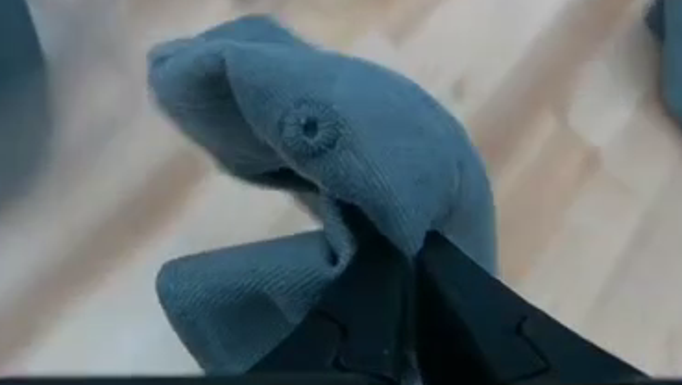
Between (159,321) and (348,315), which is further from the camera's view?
(159,321)

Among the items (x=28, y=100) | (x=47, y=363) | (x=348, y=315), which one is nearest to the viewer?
(x=348, y=315)

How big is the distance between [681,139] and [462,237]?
0.354m

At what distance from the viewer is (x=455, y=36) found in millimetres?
420

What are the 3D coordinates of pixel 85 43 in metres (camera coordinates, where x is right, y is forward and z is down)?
(-0.163, 0.382, -0.095)

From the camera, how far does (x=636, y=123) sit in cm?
40.5

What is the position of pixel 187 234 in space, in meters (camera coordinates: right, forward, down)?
(-0.085, 0.337, 0.023)

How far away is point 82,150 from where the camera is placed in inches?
13.81

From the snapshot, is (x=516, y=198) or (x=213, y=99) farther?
(x=516, y=198)

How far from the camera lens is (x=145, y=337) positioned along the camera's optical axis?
1.027 ft

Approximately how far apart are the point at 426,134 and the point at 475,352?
5.6 centimetres

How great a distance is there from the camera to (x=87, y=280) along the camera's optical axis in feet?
1.056

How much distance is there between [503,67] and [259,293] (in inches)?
13.34

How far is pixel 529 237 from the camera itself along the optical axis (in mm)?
359

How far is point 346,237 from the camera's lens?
0.109 meters

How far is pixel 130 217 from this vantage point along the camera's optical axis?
1.108ft

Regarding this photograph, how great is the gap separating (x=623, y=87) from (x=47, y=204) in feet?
1.255
